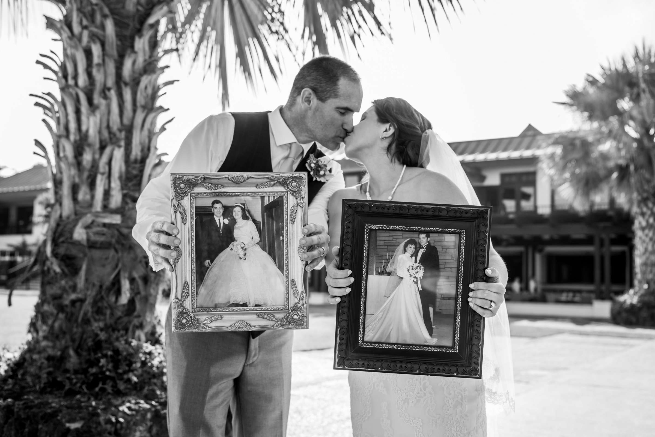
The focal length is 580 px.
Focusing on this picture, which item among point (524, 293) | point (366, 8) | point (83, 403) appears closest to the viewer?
point (83, 403)

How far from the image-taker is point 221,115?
2.51 m

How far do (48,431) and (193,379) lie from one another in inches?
47.6

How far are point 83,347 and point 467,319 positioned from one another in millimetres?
2430

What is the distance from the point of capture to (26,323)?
1273cm

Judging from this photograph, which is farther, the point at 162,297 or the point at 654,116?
the point at 654,116

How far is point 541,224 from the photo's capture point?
23953mm

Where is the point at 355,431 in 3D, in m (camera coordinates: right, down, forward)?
(0.12, 0.93, 2.53)

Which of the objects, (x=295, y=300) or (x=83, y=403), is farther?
(x=83, y=403)

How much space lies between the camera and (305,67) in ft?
8.65

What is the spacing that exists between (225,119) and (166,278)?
154 cm

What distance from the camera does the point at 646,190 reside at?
1622 centimetres

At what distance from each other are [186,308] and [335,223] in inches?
33.5

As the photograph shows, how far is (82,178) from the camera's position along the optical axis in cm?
352

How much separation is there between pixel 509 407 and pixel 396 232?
1.25 metres

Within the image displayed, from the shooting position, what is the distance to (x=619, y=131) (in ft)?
50.3

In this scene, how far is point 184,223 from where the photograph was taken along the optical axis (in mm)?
1901

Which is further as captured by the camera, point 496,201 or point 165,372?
point 496,201

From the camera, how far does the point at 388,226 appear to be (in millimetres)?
1941

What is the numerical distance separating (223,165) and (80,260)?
4.80ft

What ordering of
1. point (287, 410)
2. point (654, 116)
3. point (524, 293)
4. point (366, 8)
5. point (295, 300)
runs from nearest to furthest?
1. point (295, 300)
2. point (287, 410)
3. point (366, 8)
4. point (654, 116)
5. point (524, 293)

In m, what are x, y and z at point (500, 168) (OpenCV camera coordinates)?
(7.42, -2.16, 24.75)

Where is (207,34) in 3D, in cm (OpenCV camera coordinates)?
(-104, -160, 502)
